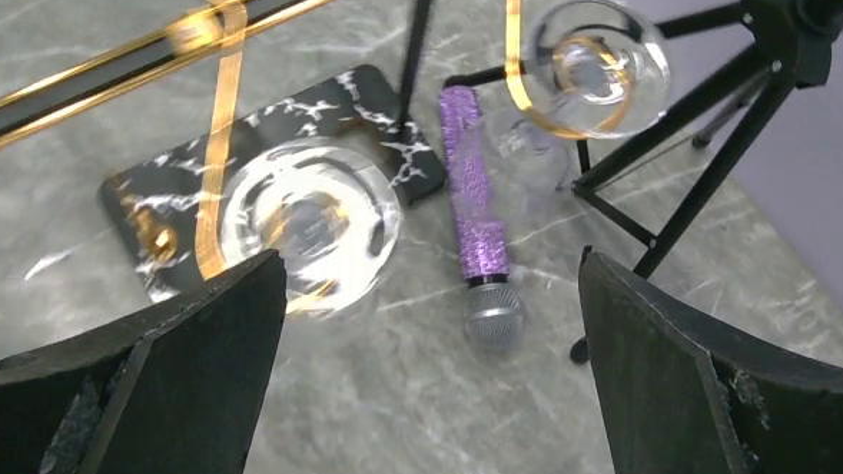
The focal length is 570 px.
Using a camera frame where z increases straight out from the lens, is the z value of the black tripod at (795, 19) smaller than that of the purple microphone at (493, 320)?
Yes
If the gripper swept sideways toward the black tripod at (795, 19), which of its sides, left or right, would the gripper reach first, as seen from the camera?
Left
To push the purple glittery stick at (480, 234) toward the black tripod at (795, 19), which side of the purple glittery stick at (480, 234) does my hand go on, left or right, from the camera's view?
Left
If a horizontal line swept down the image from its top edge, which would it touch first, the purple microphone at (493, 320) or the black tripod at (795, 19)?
The black tripod
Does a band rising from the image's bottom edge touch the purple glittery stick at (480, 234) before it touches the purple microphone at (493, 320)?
No
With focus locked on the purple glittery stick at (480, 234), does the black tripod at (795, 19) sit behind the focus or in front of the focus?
In front of the focus
